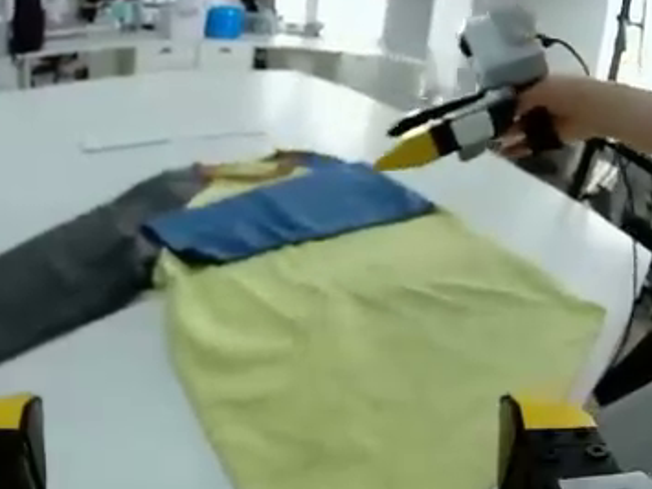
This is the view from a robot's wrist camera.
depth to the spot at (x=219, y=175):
43 centimetres.
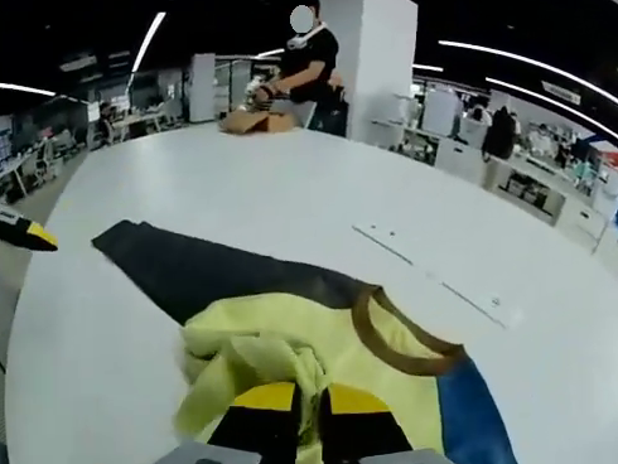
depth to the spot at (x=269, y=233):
41 centimetres.
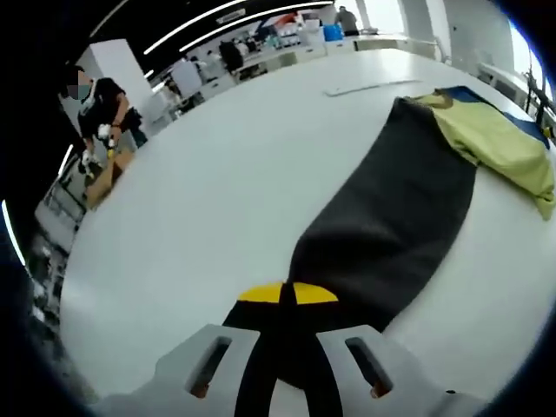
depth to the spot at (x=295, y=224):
18 centimetres.
